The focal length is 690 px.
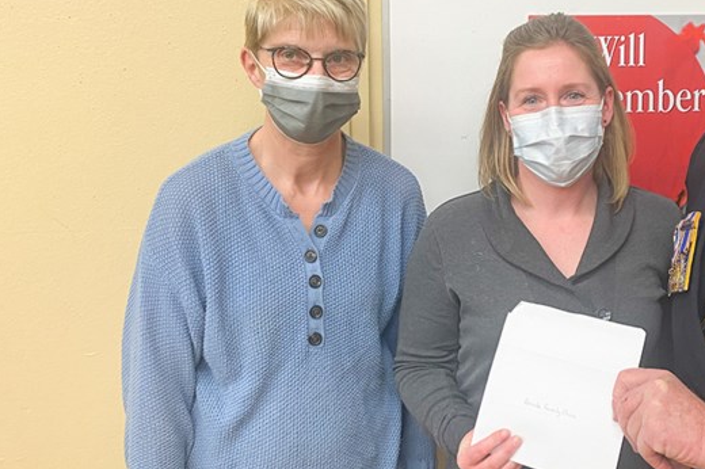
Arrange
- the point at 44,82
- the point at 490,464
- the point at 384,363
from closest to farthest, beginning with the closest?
1. the point at 490,464
2. the point at 384,363
3. the point at 44,82

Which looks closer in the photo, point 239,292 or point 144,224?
point 239,292

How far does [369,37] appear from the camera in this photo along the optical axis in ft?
5.31

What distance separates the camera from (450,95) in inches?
63.8

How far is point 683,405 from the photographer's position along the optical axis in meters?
1.03

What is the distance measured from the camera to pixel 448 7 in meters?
1.56

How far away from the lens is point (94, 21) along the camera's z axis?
65.5 inches

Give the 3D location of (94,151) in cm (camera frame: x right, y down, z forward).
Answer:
(-60, -20, 173)

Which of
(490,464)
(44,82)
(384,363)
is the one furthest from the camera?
(44,82)

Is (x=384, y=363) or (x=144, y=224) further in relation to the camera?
(x=144, y=224)

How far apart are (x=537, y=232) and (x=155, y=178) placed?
3.10 feet

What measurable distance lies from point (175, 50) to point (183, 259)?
0.58m

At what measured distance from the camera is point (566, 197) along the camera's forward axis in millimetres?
1263

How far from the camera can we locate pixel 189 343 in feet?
4.51

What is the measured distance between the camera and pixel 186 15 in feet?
5.40

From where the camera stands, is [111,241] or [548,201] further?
[111,241]

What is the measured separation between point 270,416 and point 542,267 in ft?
1.91

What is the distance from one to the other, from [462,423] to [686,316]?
0.43 m

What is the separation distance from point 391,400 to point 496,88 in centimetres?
66

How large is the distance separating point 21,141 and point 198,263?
67 cm

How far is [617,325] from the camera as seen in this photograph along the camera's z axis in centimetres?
113

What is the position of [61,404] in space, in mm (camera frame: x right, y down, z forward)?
(-697, 408, 1855)

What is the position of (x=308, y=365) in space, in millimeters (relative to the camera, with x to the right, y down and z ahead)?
(-78, 243, 1358)
